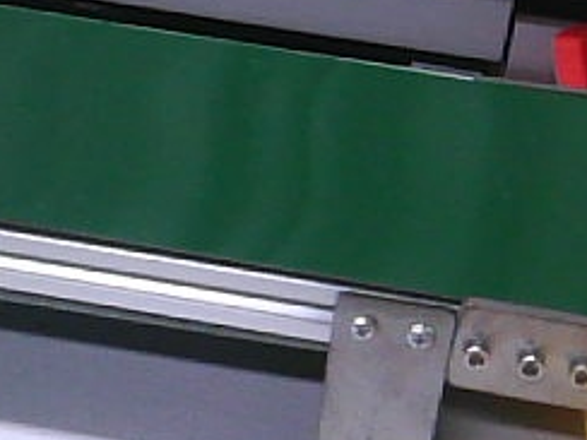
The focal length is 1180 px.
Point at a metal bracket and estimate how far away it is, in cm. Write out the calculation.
Pixel: (388, 349)
Opposite edges: (325, 381), (438, 404)
Size in the image = √((438 − 325)² + (404 − 381)²) = 115 px
Actual size ≈ 3.2 cm
Distance from the camera = focal length × actual size ÷ size in the image = 1180 × 3.2 ÷ 115 = 32.8 cm
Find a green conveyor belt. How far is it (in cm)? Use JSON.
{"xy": [357, 174], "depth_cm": 37.5}
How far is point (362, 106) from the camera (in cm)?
41.6
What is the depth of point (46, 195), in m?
0.345
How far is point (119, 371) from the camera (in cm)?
39.0
